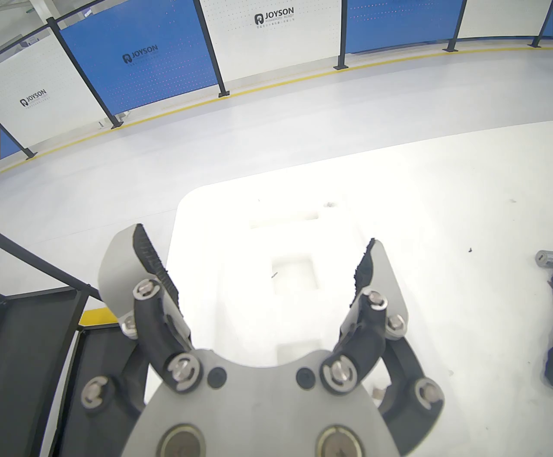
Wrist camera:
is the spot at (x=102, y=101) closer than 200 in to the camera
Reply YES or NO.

YES

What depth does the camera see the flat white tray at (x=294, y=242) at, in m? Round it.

Around 0.25 m

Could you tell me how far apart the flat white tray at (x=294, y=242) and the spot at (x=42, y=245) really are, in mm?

Around 2111 mm

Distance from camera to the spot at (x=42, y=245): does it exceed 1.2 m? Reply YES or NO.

YES

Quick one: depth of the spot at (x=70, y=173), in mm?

Around 2072 mm

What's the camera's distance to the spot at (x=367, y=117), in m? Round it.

Around 1.66 m

